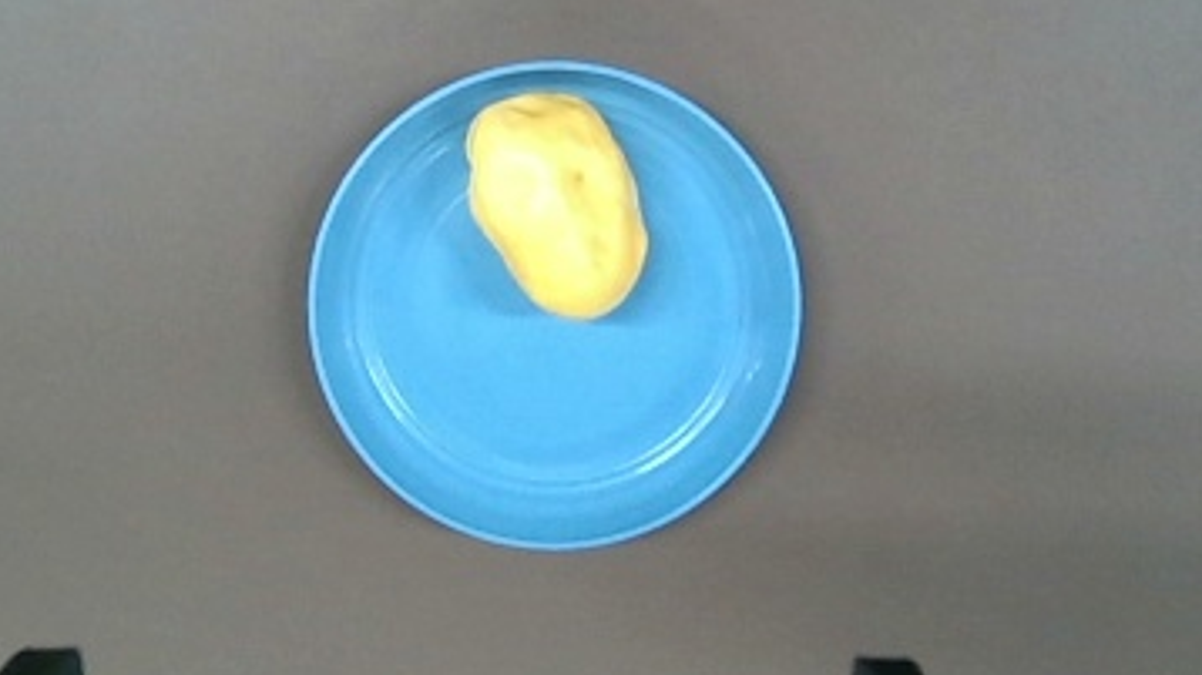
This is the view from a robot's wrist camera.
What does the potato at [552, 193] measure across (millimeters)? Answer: Something like 59 millimeters.
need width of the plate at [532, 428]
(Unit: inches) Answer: About 7.9 inches across.
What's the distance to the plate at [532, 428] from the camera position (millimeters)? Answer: It's roughly 543 millimeters from the lens.
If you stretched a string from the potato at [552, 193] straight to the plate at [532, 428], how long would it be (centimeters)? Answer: That's roughly 11.2 centimeters.
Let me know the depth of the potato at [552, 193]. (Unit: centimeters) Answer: Depth: 48.7 centimeters.
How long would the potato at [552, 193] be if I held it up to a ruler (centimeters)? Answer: I'd say 9.2 centimeters.
